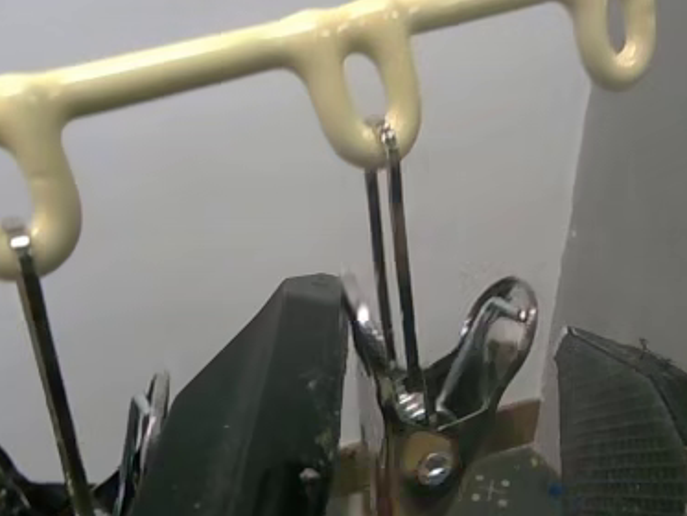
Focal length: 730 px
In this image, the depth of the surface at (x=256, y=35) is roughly 10.8 cm.
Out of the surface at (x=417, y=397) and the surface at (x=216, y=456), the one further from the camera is the surface at (x=417, y=397).
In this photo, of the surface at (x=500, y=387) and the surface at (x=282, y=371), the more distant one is the surface at (x=500, y=387).
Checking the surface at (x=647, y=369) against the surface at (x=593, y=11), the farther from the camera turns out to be the surface at (x=593, y=11).
